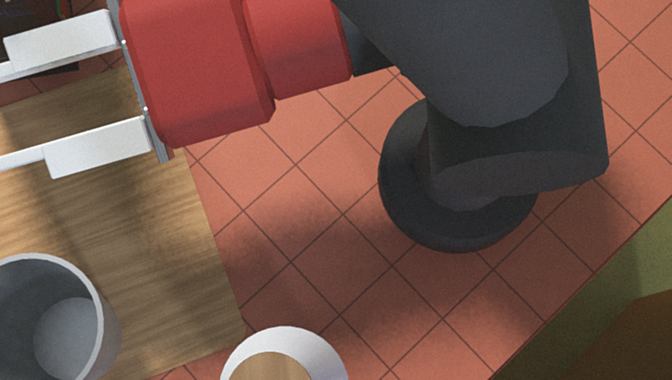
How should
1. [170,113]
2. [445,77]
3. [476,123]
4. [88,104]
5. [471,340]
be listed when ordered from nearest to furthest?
[445,77]
[476,123]
[170,113]
[471,340]
[88,104]

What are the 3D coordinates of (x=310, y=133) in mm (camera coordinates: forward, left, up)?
(524, 18, 39)

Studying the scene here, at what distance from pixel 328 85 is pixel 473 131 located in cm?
10.2

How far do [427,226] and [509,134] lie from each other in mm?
167

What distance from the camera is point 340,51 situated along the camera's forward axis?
37.5 cm

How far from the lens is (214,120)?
380mm

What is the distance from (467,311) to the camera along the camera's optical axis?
0.496 meters

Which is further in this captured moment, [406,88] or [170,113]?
[406,88]

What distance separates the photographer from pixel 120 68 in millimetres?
533

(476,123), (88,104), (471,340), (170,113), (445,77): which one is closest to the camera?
(445,77)

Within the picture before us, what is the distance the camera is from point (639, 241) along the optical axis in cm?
135.2

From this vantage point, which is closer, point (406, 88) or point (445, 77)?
point (445, 77)

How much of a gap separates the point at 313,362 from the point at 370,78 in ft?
0.860

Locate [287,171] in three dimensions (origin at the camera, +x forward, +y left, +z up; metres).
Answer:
(0.518, 0.033, 0.013)

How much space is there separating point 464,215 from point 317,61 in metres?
0.155

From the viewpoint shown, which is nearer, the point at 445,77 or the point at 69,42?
the point at 445,77

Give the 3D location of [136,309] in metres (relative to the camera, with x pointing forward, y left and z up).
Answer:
(0.493, 0.128, -0.077)

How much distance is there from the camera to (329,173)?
51.7 centimetres

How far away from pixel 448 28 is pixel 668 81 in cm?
36.7

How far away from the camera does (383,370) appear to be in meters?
0.486

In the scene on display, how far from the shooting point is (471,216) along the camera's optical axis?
1.560 ft

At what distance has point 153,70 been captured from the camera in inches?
14.69

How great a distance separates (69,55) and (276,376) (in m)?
0.212
